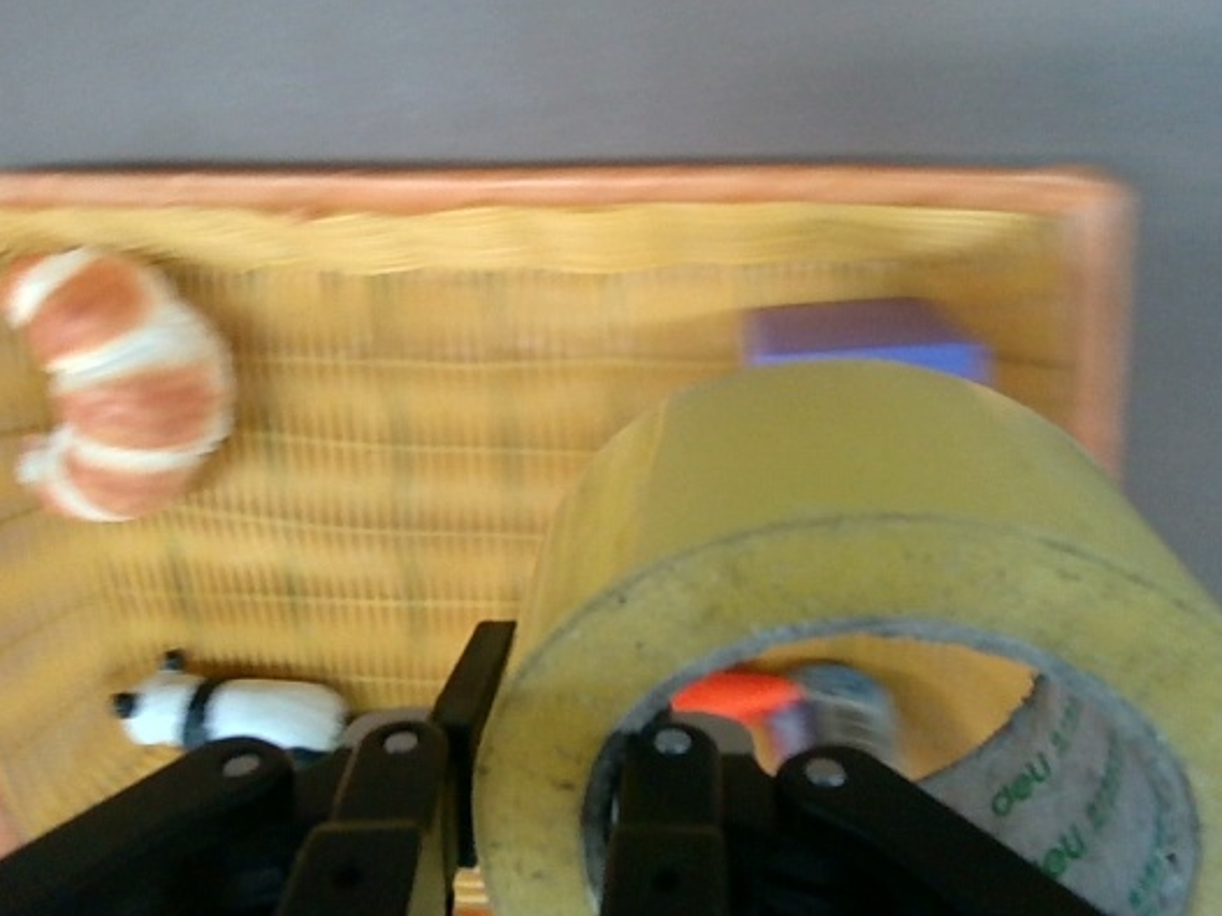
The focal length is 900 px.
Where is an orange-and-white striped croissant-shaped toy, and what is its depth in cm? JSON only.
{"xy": [121, 383], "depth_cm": 29.0}
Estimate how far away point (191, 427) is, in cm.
30.4
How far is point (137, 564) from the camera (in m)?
0.365
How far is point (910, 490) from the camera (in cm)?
10.8
